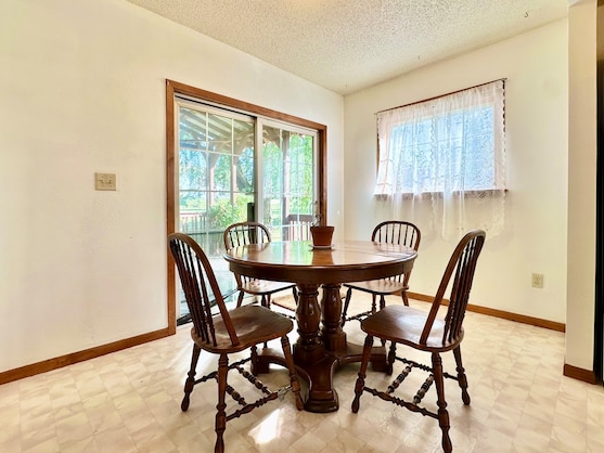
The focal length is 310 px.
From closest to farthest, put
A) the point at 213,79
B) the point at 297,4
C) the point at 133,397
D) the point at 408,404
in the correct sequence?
1. the point at 408,404
2. the point at 133,397
3. the point at 297,4
4. the point at 213,79

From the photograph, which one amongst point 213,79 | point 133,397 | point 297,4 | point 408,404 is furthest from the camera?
point 213,79

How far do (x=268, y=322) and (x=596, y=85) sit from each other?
2162 mm

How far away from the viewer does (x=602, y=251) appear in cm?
173

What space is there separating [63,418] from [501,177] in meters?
3.35

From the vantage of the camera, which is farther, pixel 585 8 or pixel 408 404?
pixel 585 8

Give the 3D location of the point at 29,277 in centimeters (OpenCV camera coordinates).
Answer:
(-159, 30, 186)

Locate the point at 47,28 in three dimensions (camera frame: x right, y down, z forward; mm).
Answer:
(-1510, -1175, 1911)

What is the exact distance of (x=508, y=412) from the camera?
1427 millimetres

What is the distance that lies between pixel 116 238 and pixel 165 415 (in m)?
1.26

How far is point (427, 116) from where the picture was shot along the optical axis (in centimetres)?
311

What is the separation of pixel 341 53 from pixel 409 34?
0.62 metres

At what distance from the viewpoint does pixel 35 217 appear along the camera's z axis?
1875mm

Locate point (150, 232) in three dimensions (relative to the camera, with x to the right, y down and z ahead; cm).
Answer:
(-113, 4, 236)

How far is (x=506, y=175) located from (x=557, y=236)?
0.63 metres

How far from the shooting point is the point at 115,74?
85.9 inches

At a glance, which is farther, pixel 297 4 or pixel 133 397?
pixel 297 4

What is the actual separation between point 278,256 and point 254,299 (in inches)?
65.3

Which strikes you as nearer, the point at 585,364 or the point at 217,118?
the point at 585,364

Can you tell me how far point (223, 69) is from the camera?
278cm

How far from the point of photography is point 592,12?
165 cm

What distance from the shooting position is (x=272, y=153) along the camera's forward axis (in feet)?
11.0

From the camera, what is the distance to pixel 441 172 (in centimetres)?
303
